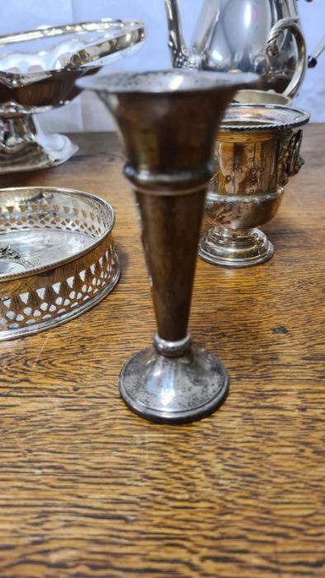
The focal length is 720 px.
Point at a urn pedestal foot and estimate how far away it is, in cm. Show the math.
Pixel: (235, 248)
Edge pixels: (200, 246), (273, 248)
Size in pixels = √((273 - 200)² + (248 - 246)²) = 73 px
Physical size ≈ 4.8 cm
Distance = focal length × physical size / size in pixels = 720 × 4.8 / 73 = 47.3 cm
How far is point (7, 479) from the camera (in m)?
0.323
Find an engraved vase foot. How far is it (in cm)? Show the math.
Pixel: (173, 382)
Edge pixels: (120, 382), (227, 382)
Size in pixels = 227 - 120 = 107 px
Physical size ≈ 5.2 cm
Distance = focal length × physical size / size in pixels = 720 × 5.2 / 107 = 35.0 cm
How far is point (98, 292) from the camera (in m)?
0.431
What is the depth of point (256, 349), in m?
0.386
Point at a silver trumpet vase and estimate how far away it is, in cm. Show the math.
Pixel: (170, 226)
Edge pixels: (167, 70), (175, 422)
Size in pixels = √((175 - 167)² + (422 - 70)²) = 352 px
Physical size ≈ 14.6 cm
Distance = focal length × physical size / size in pixels = 720 × 14.6 / 352 = 29.9 cm
